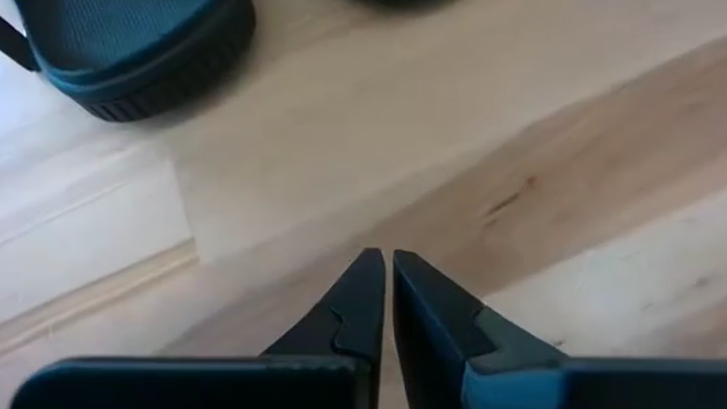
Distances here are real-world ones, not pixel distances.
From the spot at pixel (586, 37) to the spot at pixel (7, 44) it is 22 centimetres.
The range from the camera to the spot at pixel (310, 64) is 18 centimetres.
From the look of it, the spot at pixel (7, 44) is 16 centimetres from the camera.
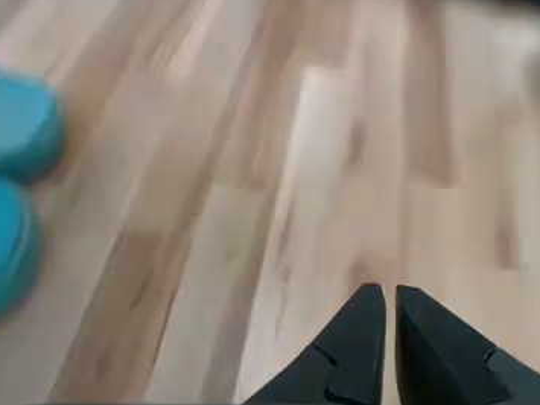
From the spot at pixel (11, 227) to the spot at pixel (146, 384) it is 11 centimetres.
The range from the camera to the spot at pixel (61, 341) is 29 centimetres.
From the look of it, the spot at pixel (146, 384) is 28 centimetres from the camera.
